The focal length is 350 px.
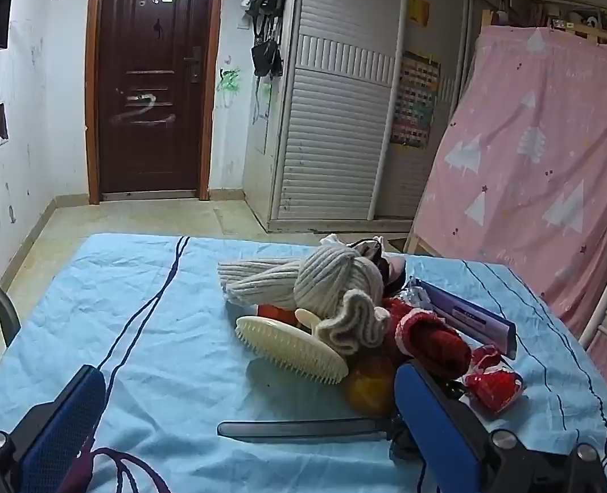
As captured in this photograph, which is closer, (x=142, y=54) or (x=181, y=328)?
(x=181, y=328)

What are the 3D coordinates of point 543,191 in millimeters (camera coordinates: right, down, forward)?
(1066, -255, 1260)

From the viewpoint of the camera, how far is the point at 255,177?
238.0cm

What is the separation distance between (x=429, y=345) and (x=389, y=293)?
0.357 feet

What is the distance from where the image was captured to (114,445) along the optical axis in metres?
0.150

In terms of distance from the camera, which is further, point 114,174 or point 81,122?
point 114,174

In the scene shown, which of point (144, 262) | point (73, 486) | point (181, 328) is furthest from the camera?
point (144, 262)

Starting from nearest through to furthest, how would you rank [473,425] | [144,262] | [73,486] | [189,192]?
[473,425], [73,486], [144,262], [189,192]

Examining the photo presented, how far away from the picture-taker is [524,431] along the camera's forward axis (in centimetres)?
20.6

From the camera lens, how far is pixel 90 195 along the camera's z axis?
221.1 cm

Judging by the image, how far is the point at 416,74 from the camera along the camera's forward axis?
84.27 inches

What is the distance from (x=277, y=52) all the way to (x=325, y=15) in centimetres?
37.5

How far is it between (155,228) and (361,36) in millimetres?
1767

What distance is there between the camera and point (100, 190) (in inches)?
89.99

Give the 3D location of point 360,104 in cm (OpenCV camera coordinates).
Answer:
(37.8, -88.6, 205.3)

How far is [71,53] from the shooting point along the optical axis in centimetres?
171.3

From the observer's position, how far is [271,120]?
2.013 meters

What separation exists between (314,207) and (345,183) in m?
0.261

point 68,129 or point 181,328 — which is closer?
point 181,328

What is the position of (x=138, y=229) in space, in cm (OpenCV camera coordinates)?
(-102.2, -11.8, 201.1)

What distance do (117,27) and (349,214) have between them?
2103 millimetres

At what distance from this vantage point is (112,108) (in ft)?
6.762

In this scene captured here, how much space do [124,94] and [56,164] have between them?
0.711 m
